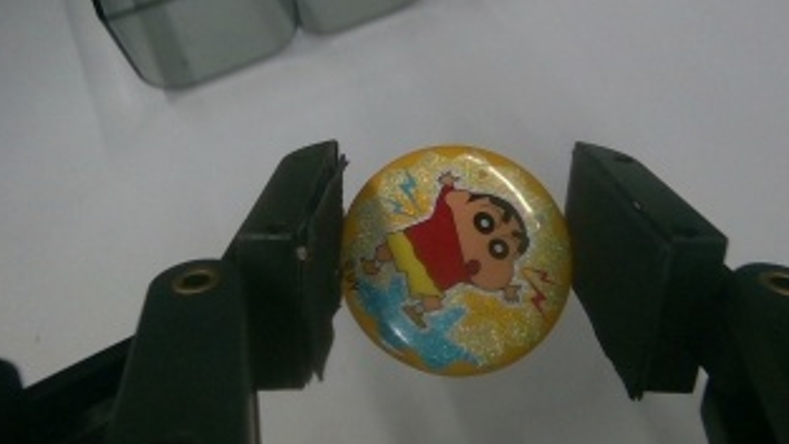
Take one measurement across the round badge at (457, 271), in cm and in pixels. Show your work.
Actual span ~ 3.6 cm
Opposite edges: (457, 147), (457, 374)
Span in pixels = 374 - 147 = 227 px
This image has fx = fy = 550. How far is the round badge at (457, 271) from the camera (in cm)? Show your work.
Distance from the camera = focal length * actual span / span in pixels = 550 * 3.6 / 227 = 8.7 cm
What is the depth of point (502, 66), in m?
0.220
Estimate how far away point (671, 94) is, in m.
0.216
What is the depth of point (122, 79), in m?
0.212
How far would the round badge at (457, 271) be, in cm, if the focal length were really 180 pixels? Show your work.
Distance from the camera = focal length * actual span / span in pixels = 180 * 3.6 / 227 = 2.9 cm
